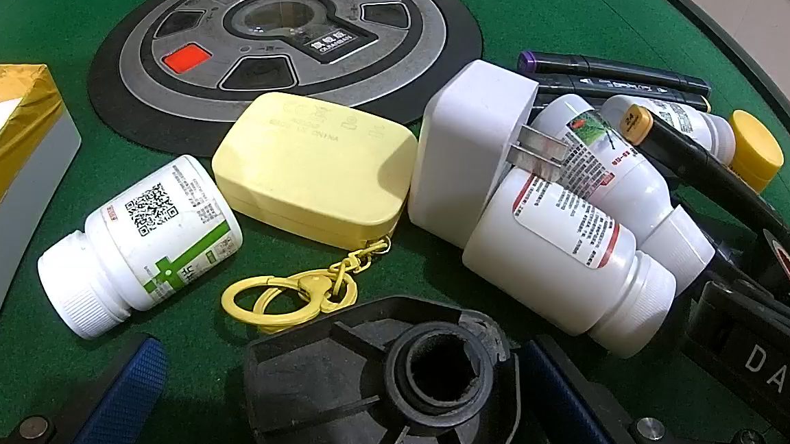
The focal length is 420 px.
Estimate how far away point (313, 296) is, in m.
0.119
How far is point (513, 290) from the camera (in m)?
0.108
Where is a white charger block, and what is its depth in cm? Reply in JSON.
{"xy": [472, 120], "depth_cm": 9.9}
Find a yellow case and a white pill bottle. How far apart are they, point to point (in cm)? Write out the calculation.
Yellow case: at (316, 170), depth ≈ 13.1 cm
White pill bottle: at (171, 225), depth ≈ 11.4 cm
Gap across the image ≈ 4.4 cm
Depth gap = 13.1 - 11.4 = 1.7 cm
Straight-line distance = sqrt(gap across the image^2 + depth gap^2) = sqrt(4.4^2 + 1.7^2) = 4.7 cm
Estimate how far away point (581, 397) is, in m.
0.077
